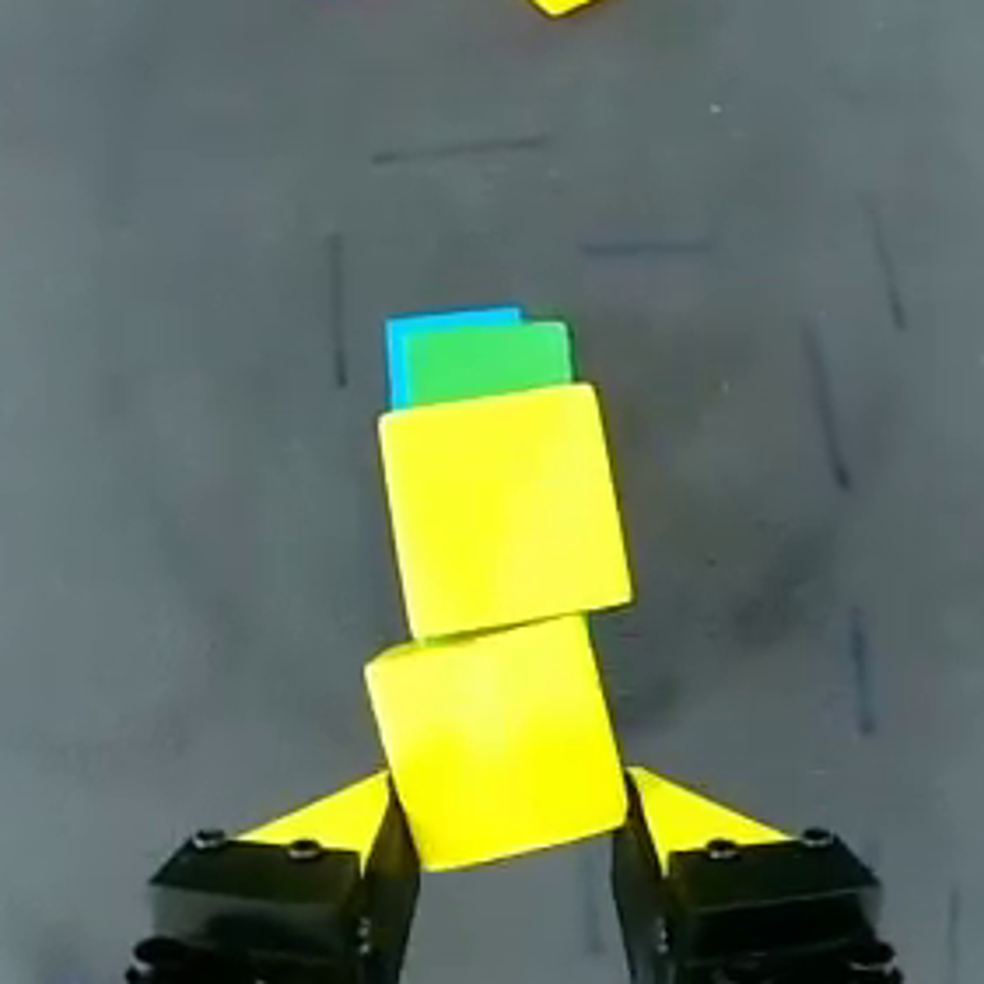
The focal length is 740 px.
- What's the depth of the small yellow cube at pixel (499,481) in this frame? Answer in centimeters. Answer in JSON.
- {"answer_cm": 9.7}
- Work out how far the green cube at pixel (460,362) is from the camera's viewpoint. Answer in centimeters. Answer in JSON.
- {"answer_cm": 12.9}
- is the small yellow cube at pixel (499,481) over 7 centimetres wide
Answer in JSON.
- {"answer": false}
